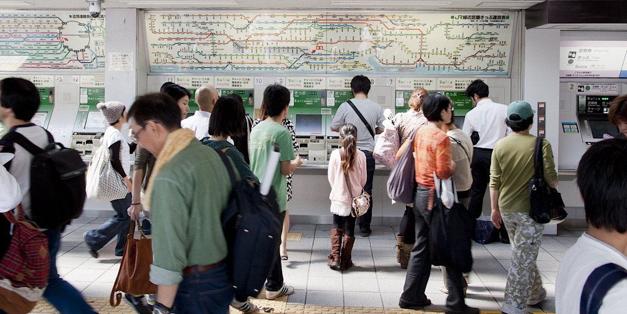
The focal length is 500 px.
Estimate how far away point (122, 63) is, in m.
6.012
